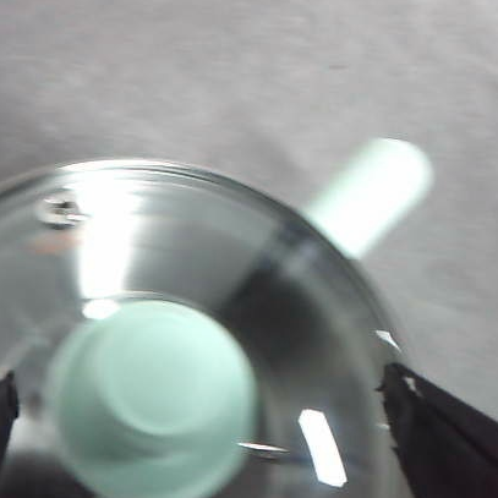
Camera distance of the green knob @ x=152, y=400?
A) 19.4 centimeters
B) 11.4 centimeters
B)
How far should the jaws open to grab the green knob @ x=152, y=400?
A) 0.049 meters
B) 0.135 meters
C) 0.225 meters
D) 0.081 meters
A)
